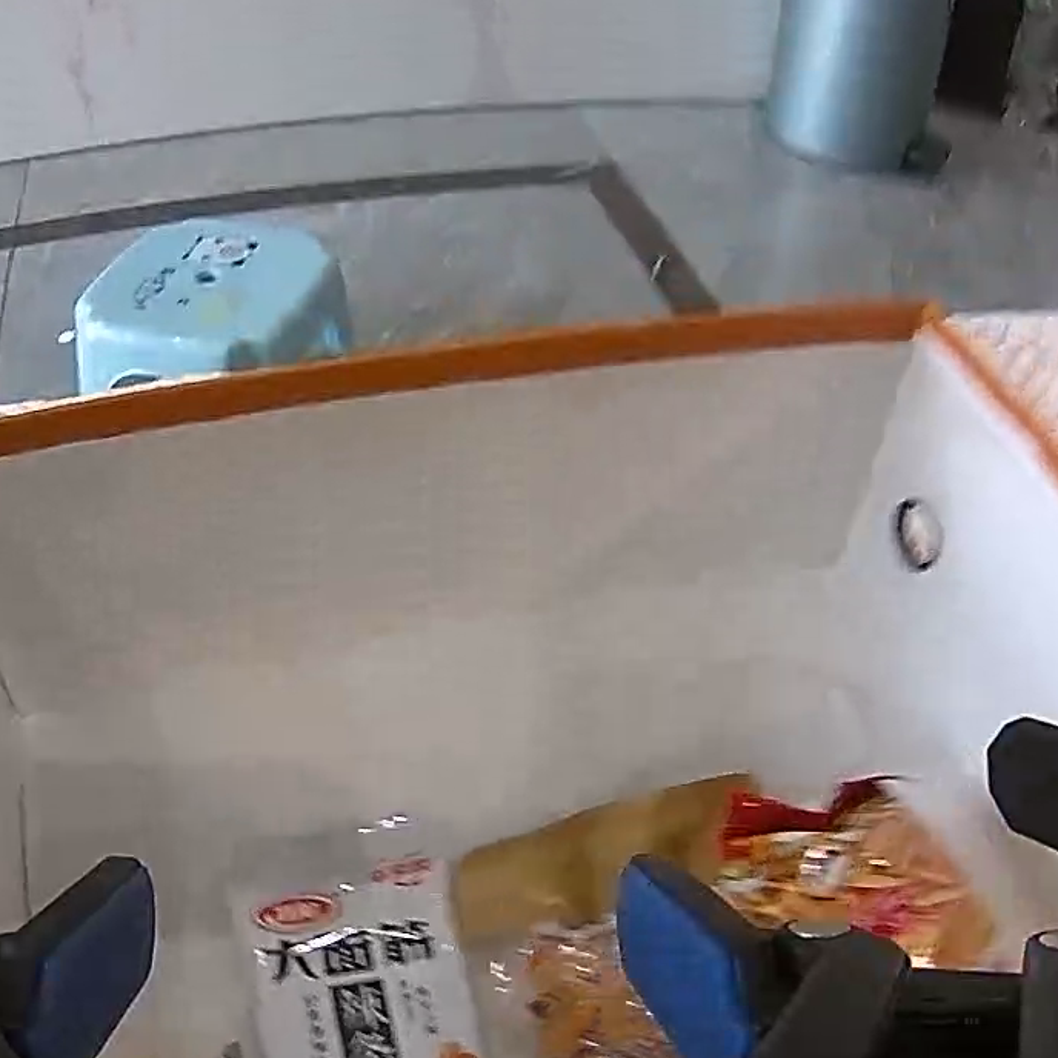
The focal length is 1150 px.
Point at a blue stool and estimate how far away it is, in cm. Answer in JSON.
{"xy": [205, 297], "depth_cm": 95.4}
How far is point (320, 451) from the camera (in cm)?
29.9
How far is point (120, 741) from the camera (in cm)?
34.1
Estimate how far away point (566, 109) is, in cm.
154.0
